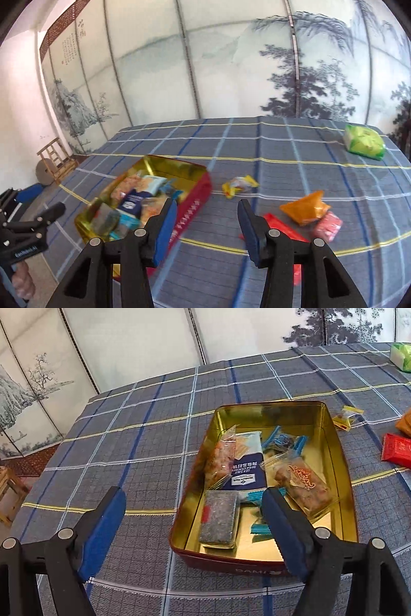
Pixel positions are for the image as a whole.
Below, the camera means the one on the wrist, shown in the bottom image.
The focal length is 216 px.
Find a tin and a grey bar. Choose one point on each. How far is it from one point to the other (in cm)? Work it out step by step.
Tin: pixel (341, 474), depth ≈ 20.7 cm
Grey bar: pixel (219, 519), depth ≈ 20.9 cm
Gap in the image plane ≈ 15.1 cm
Depth gap = 20.9 - 20.7 = 0.2 cm
Distance = √(gap in the image plane² + depth gap²) = √(15.1² + 0.2²) = 15.1 cm
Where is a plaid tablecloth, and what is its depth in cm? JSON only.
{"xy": [132, 447], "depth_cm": 41.0}
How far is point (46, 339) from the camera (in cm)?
76.8
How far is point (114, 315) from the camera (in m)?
0.696
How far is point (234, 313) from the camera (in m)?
0.679
